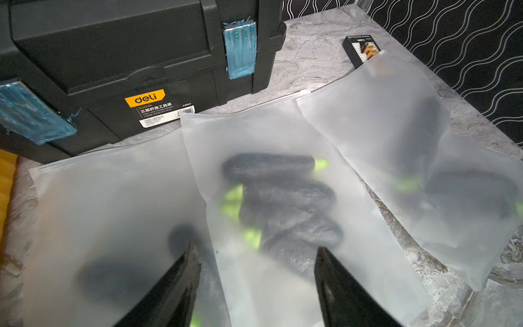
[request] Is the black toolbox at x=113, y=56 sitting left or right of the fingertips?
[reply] left
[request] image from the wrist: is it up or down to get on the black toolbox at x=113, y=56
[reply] up
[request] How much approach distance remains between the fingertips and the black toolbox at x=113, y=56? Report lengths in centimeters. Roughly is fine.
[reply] 16
